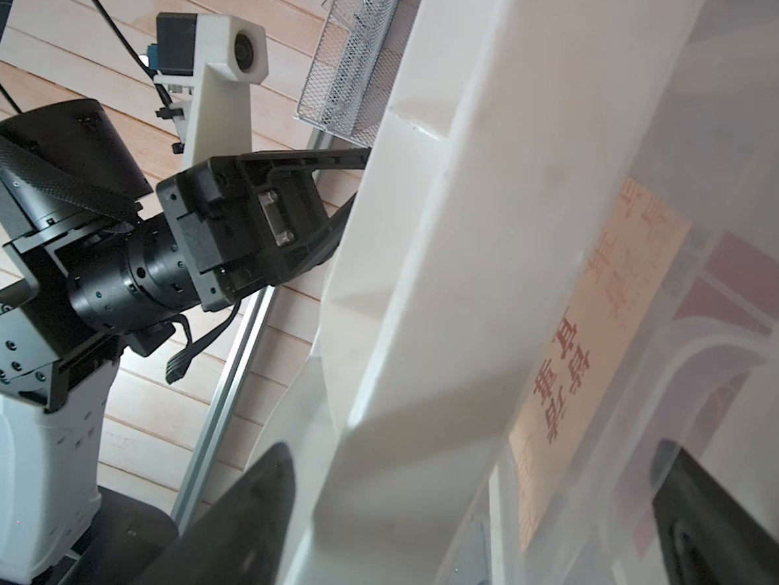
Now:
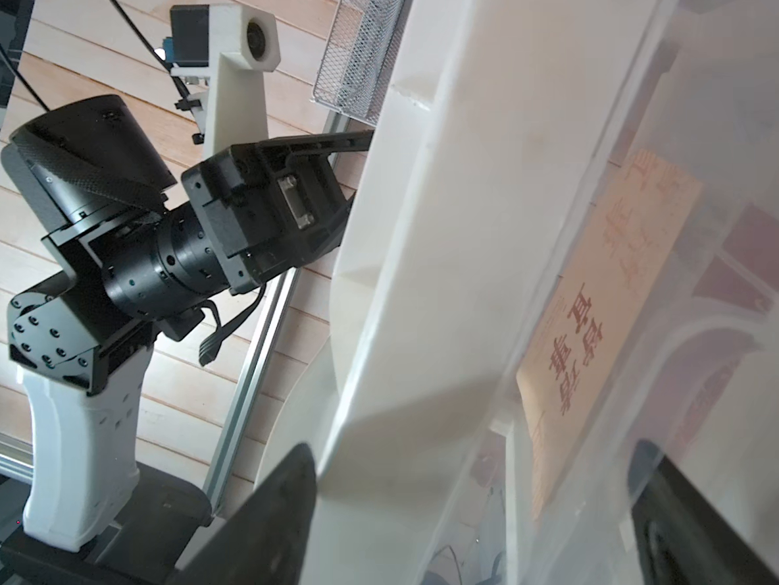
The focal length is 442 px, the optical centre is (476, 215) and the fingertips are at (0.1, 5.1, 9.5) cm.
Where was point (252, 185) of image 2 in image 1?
[231, 199]
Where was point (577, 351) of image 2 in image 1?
[563, 377]
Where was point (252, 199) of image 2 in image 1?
[230, 214]
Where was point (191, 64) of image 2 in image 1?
[175, 72]
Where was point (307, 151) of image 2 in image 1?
[290, 167]
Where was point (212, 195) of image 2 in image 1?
[188, 208]
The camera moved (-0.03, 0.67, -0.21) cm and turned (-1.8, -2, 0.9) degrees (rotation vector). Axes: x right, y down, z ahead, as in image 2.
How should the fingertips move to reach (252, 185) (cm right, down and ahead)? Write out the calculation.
In image 1: (231, 199)
Lens distortion: small, but non-square pixels can throw off triangulation
Estimated depth ≈ 22.5 cm
Right of the camera ≈ -11.3 cm
Down from the camera ≈ -1.4 cm
Offset = (right, down, depth) - fingertips = (-11.3, -1.4, 22.5) - (0.1, 5.1, 9.5) = (-11.4, -6.5, 13.0) cm
Would closing now pinch that exact spot? no
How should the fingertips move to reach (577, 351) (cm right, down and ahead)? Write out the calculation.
In image 1: (563, 377)
Lens distortion: small, but non-square pixels can throw off triangulation
Estimated depth ≈ 12.3 cm
Right of the camera ≈ 2.8 cm
Down from the camera ≈ 3.5 cm
Offset = (right, down, depth) - fingertips = (2.8, 3.5, 12.3) - (0.1, 5.1, 9.5) = (2.7, -1.6, 2.8) cm
Would closing now pinch that exact spot? no
